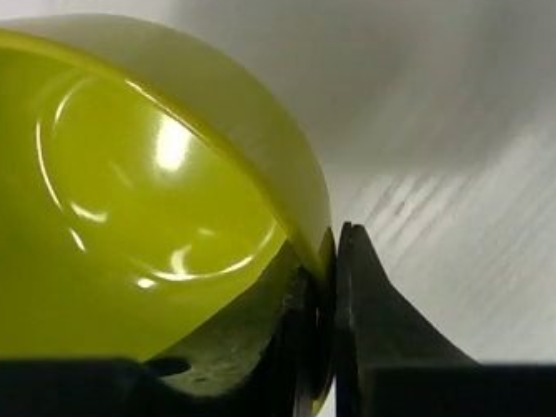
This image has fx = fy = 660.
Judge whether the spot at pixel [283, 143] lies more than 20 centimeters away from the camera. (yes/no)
No.
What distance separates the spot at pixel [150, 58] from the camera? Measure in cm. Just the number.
11.3
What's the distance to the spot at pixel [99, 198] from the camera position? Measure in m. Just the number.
0.182
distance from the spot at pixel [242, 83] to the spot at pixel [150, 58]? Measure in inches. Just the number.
0.8
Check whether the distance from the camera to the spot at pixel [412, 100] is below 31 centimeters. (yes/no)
Yes.
